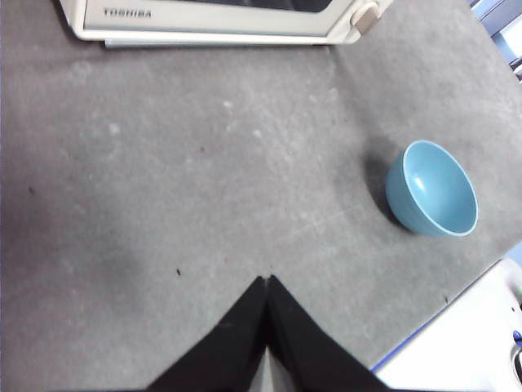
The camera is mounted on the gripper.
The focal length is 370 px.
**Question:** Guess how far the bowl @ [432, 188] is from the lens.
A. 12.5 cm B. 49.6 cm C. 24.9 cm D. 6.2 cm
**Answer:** B. 49.6 cm

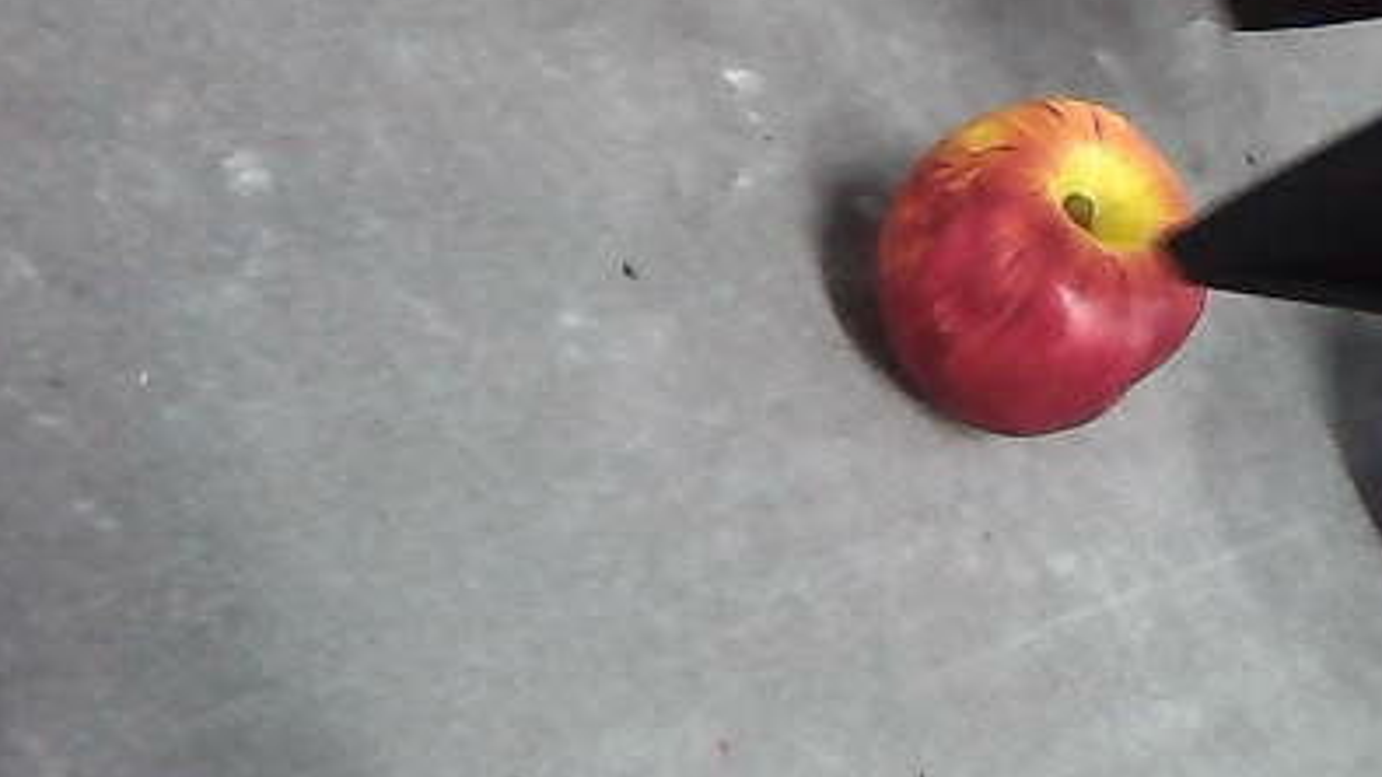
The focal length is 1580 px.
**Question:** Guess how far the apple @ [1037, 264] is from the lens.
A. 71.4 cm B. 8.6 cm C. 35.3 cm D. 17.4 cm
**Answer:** C. 35.3 cm

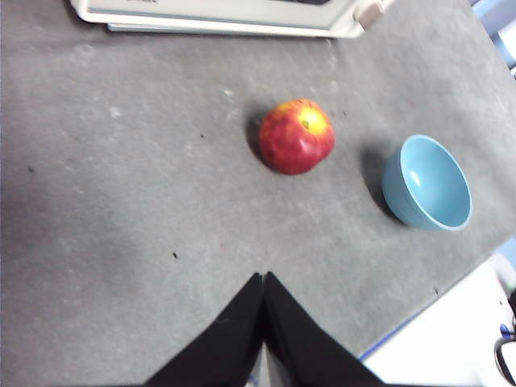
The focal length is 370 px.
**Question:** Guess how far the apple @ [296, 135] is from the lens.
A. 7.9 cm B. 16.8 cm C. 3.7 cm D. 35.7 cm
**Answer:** D. 35.7 cm

